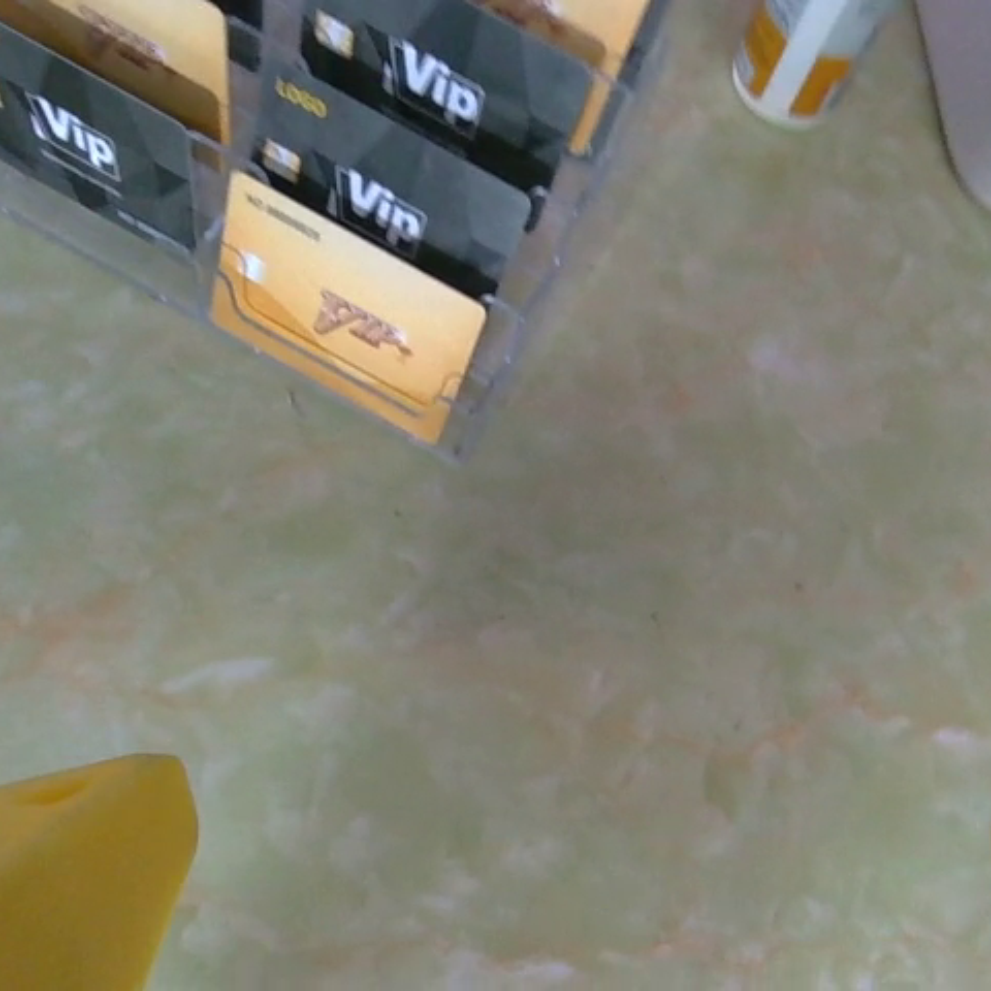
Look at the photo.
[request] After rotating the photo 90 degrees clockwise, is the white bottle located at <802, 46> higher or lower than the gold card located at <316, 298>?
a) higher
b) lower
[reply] b
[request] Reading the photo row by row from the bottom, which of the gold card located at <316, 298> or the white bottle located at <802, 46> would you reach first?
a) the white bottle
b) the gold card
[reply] b
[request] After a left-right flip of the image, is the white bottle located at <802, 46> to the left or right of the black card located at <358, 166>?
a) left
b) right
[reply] a
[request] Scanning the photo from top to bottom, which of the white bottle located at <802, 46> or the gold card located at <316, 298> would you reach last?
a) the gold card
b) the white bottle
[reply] a
